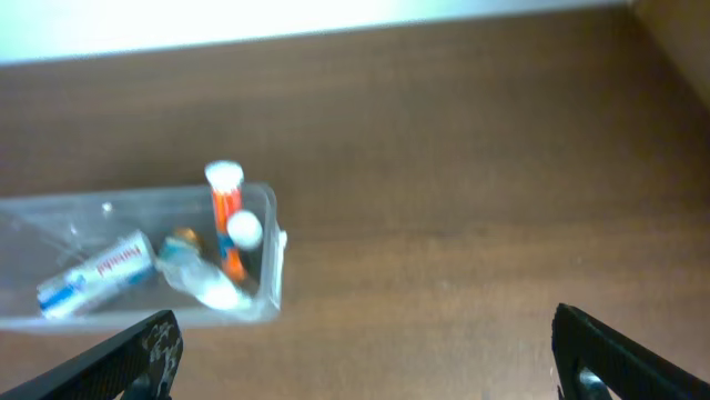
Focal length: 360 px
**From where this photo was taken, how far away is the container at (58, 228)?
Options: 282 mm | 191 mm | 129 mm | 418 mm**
418 mm

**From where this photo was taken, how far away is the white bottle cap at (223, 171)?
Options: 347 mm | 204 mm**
347 mm

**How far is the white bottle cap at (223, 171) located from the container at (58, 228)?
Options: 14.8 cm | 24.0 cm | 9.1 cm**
24.0 cm

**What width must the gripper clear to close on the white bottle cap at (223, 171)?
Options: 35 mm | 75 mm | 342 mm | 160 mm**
35 mm

